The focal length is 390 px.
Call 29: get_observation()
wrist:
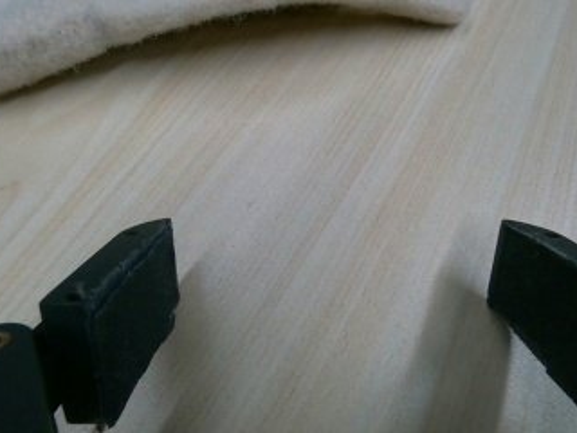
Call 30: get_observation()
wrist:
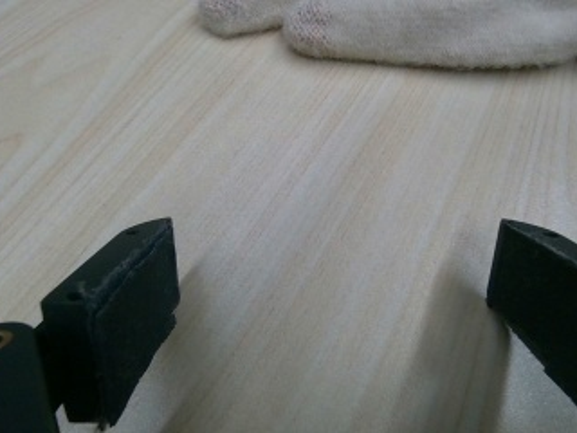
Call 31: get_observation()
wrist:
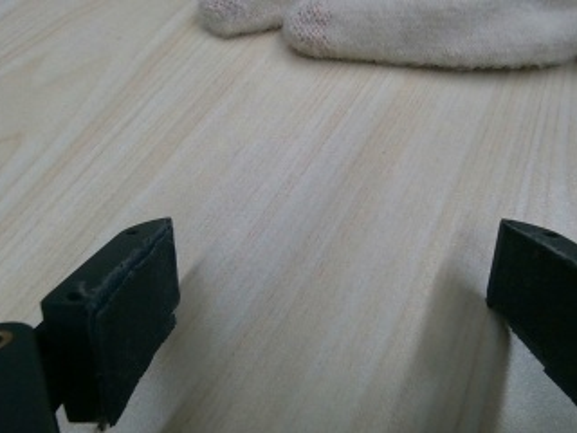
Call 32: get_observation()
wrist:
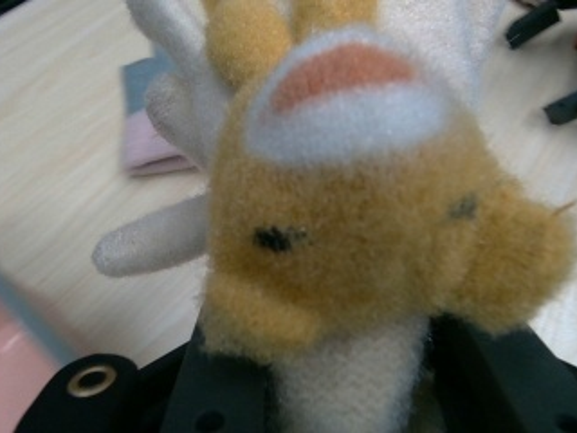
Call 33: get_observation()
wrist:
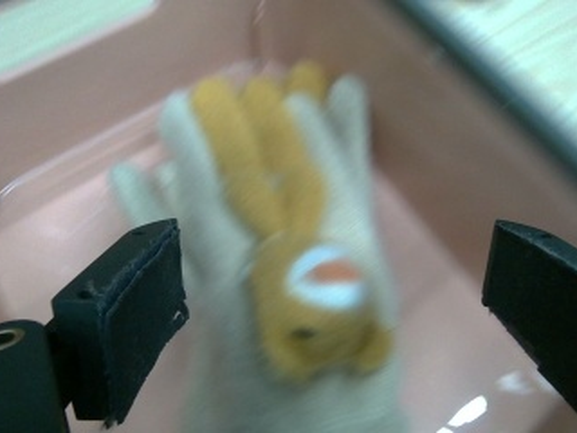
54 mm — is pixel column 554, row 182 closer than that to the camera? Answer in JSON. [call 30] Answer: {"result": false}
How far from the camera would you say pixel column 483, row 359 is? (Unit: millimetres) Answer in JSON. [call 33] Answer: {"result_mm": 169}
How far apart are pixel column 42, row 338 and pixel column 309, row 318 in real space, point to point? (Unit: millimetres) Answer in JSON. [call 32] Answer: {"result_mm": 132}
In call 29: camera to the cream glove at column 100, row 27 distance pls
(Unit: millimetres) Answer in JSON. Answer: {"result_mm": 130}
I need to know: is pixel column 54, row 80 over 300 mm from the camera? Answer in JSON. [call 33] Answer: {"result": false}
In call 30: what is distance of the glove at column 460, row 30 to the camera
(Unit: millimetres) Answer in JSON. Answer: {"result_mm": 134}
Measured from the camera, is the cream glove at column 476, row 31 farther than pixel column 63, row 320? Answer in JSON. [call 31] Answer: {"result": true}
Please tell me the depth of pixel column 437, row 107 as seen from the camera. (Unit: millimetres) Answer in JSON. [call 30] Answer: {"result_mm": 132}
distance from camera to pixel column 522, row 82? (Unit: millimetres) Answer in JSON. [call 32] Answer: {"result_mm": 316}
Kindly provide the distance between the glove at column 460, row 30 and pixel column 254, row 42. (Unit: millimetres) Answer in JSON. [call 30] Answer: {"result_mm": 74}
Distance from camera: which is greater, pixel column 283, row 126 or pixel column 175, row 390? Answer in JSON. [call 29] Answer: {"result": "pixel column 283, row 126"}
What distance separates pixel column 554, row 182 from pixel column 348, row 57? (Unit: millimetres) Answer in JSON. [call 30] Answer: {"result_mm": 81}
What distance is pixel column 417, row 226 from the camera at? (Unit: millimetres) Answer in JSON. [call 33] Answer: {"result_mm": 190}
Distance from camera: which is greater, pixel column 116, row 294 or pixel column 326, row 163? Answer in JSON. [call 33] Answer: {"result": "pixel column 326, row 163"}
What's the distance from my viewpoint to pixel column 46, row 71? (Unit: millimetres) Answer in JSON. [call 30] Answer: {"result_mm": 144}
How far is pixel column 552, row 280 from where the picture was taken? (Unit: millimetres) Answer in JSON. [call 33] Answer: {"result_mm": 70}
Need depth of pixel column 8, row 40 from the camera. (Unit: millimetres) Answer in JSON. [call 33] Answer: {"result_mm": 223}
